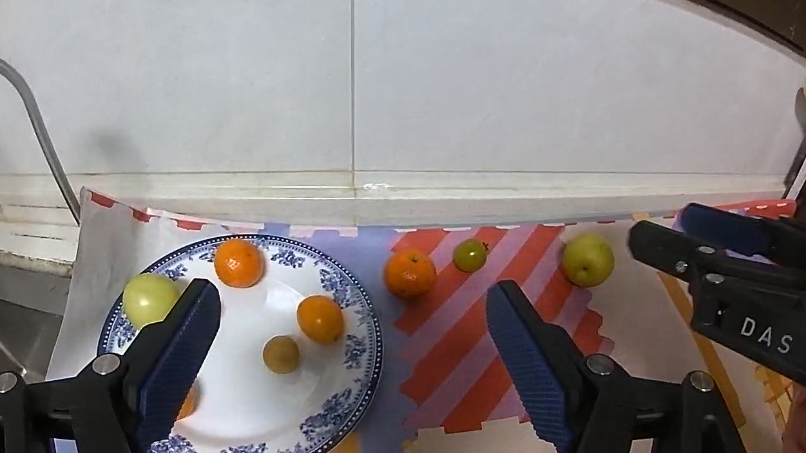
<question>Which way, leftward or rightward in the camera's view, must the green apple be slid to knock into the tangerine at [409, 272]?</question>
<answer>Leftward</answer>
<question>Suppose the photo fades out column by column, beginning on the left. Is the green apple gone before the middle of the picture?</question>
<answer>No</answer>
